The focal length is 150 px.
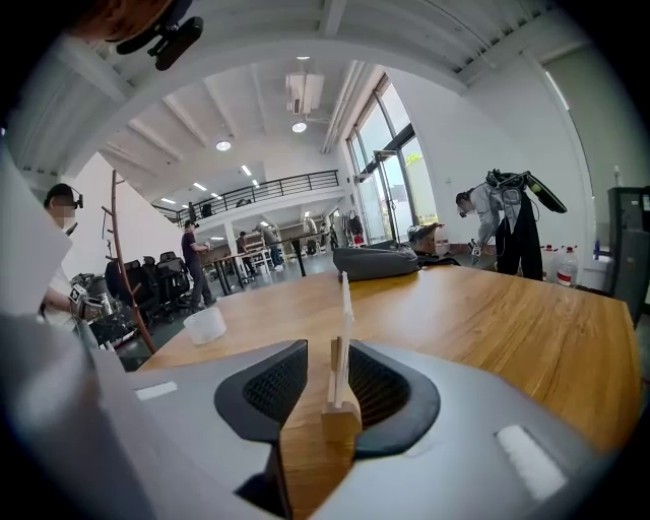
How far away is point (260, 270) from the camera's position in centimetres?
430.7

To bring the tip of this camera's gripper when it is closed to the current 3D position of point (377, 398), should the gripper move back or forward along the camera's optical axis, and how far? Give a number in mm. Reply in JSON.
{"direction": "back", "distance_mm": 40}

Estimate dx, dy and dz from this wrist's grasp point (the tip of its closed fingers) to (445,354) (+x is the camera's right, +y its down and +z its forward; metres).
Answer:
(0.164, 0.066, 0.048)

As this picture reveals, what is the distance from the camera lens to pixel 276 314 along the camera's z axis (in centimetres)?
41.6

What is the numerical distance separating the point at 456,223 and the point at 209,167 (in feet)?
22.916

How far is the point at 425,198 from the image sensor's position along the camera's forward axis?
2.667 meters

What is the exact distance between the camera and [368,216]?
4511 mm

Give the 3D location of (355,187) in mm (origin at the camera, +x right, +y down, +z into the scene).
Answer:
(951, -2436, 4515)

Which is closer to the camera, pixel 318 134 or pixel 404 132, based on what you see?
pixel 404 132

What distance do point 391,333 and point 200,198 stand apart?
6.710 meters

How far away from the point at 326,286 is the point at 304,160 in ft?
19.419

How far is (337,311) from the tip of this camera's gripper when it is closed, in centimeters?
26.6

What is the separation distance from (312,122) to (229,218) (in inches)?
181.96

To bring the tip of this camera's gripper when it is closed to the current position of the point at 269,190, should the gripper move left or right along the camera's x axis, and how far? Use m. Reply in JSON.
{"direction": "left", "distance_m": 1.980}

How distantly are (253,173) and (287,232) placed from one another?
8.150ft

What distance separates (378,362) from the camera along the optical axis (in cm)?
7.0

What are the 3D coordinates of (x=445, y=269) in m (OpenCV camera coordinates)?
(0.398, 0.017, 0.438)

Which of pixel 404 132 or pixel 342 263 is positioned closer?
pixel 342 263

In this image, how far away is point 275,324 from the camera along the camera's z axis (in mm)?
360

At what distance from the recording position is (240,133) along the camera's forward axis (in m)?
3.884

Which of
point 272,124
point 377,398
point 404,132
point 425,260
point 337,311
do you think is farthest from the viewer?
point 272,124

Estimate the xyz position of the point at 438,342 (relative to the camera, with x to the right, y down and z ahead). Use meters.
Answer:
(0.164, 0.114, 0.181)

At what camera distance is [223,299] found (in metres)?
0.708

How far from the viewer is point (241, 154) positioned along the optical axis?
426.6 centimetres

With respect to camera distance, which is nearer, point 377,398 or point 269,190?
point 377,398

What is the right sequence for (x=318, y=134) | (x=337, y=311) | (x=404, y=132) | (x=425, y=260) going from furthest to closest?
(x=318, y=134)
(x=404, y=132)
(x=425, y=260)
(x=337, y=311)

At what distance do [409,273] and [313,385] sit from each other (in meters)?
0.456
